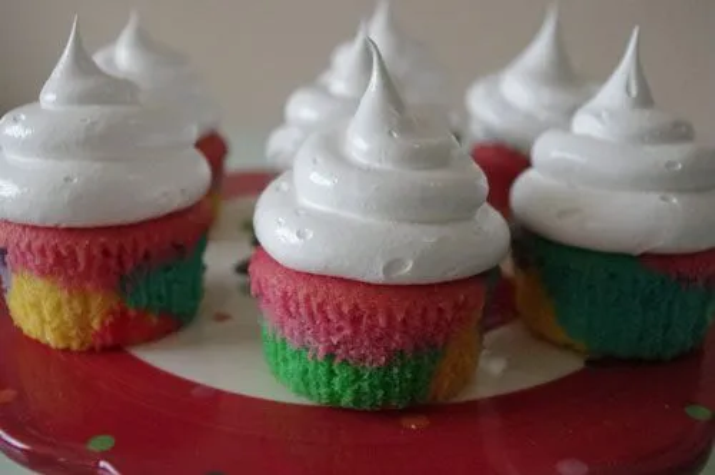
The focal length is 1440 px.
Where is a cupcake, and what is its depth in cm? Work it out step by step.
Pixel: (375, 258)
Endpoints: (361, 407), (372, 43)
Size in the image = √((372 − 361)² + (407 − 43)²) = 364 px
Real size ≈ 9.8 cm
Depth = focal length × real size ÷ size in the image = 1440 × 9.8 ÷ 364 = 38.8 cm
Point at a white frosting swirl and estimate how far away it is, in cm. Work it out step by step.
Pixel: (382, 201)
Endpoints: (265, 192), (505, 223)
Size in the image = √((505 − 265)² + (223 − 192)²) = 242 px
Real size ≈ 6.5 cm
Depth = focal length × real size ÷ size in the image = 1440 × 6.5 ÷ 242 = 38.7 cm
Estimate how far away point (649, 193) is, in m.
0.414
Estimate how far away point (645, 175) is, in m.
0.412
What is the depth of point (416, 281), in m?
0.380
